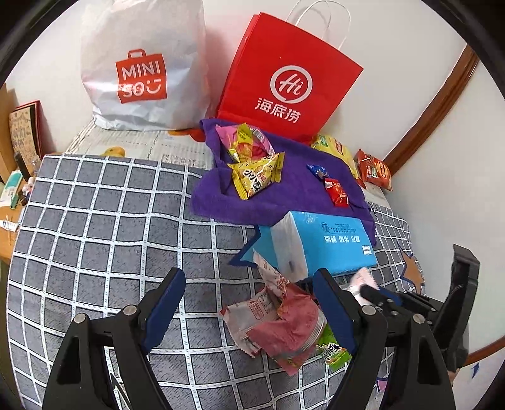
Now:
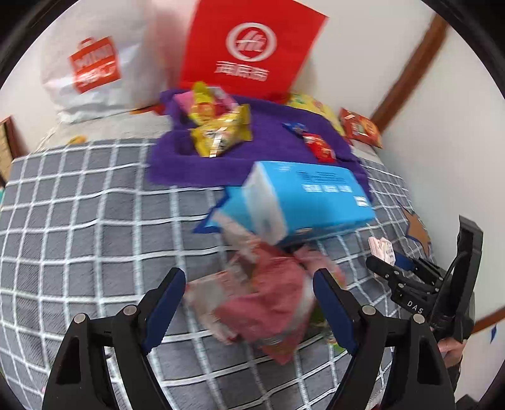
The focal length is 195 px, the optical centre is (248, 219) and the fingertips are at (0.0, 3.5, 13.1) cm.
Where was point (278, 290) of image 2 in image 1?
[298, 319]
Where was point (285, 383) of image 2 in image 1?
[288, 392]
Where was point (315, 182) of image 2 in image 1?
[333, 233]
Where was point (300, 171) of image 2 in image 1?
[322, 223]
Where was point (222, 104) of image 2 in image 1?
[260, 146]
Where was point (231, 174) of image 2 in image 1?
[264, 216]
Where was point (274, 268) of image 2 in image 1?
[296, 302]
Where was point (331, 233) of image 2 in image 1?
[338, 274]
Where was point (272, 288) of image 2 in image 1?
[294, 317]
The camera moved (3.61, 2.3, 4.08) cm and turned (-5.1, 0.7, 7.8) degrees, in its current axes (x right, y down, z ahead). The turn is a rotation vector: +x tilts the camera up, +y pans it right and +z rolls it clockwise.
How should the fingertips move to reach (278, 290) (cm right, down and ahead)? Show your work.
Same point in image 1: (298, 319)
Lens distortion: too large to triangulate
Depth ≈ 13.3 cm
Right of the camera ≈ 2.1 cm
Down from the camera ≈ 5.2 cm
Offset = (right, down, depth) - fingertips = (2.1, 5.2, 13.3) - (0.0, 3.5, 13.1) = (2.1, 1.7, 0.2) cm
If I closed now, would that point be between the fingertips? maybe
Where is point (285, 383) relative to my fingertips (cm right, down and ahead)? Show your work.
Same point in image 1: (288, 392)
Lens distortion: too large to triangulate
Depth ≈ 13.4 cm
Right of the camera ≈ 3.5 cm
Down from the camera ≈ 15.8 cm
Offset = (right, down, depth) - fingertips = (3.5, 15.8, 13.4) - (0.0, 3.5, 13.1) = (3.5, 12.3, 0.3) cm
If I closed now, would that point be between the fingertips? no
